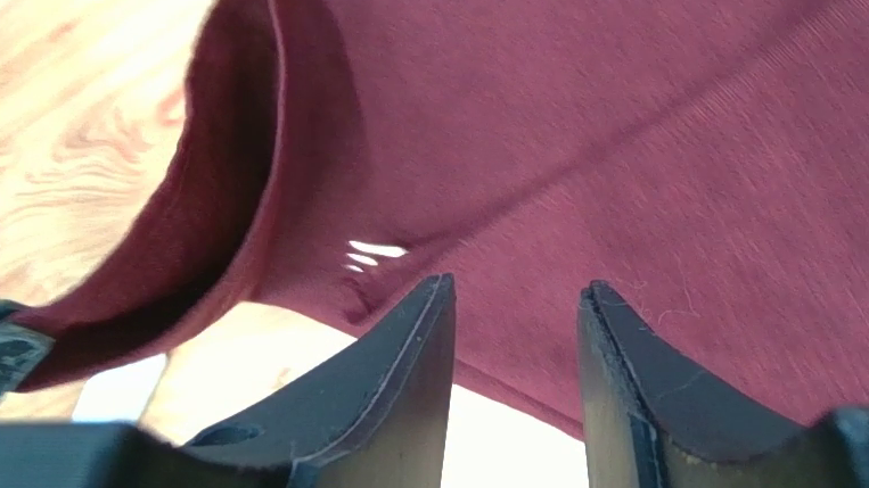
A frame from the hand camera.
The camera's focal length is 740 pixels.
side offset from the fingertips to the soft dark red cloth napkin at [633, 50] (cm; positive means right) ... +4.3
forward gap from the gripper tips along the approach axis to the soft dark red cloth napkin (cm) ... 12.9
